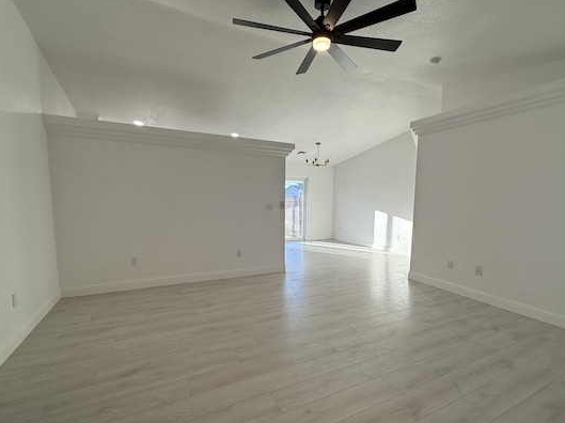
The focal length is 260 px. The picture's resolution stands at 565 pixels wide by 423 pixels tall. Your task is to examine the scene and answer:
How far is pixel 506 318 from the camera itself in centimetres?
266

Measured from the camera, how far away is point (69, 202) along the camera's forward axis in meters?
3.47

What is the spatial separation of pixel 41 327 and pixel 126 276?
1157 mm

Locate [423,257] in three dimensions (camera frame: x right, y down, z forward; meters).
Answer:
(2.24, 0.75, 3.98)

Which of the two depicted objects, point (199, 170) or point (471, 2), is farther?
point (199, 170)

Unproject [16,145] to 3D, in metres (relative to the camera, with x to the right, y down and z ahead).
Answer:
(-2.42, -0.58, 2.58)

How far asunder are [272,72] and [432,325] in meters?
3.91

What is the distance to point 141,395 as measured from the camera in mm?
1640

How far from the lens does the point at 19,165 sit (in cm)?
262

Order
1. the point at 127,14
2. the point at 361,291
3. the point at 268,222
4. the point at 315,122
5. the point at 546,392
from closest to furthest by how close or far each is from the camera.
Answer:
the point at 546,392, the point at 127,14, the point at 361,291, the point at 268,222, the point at 315,122

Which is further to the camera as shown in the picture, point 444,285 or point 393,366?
point 444,285

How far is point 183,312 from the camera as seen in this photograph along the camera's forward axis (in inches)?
115

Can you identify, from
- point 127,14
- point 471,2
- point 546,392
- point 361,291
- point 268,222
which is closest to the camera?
point 546,392

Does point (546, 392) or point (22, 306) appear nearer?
point (546, 392)

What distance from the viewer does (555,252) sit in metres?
2.57

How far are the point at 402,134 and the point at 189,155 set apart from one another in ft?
17.5

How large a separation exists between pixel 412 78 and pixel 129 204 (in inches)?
180

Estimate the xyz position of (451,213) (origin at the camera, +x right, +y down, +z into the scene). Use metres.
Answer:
(2.42, 0.04, 3.62)

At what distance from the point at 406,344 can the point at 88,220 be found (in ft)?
13.1

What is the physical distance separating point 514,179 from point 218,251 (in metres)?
4.10

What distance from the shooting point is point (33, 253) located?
9.08 feet

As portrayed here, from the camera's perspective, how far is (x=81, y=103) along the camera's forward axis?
15.5 feet

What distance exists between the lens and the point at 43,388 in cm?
175
